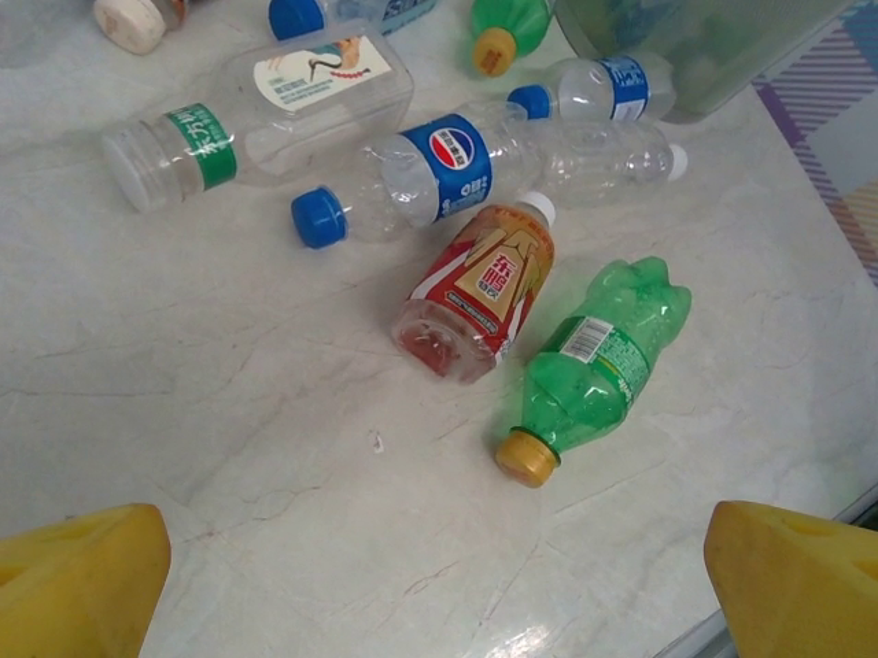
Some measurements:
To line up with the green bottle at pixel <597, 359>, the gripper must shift right.
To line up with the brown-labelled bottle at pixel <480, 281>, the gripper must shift right.
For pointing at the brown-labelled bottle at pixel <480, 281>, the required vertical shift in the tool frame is down.
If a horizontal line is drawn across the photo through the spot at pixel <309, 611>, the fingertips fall above it.
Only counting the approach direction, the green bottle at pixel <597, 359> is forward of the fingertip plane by 0.185 metres.
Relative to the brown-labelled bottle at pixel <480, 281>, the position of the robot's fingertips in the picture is lower.
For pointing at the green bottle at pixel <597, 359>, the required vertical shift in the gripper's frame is down.
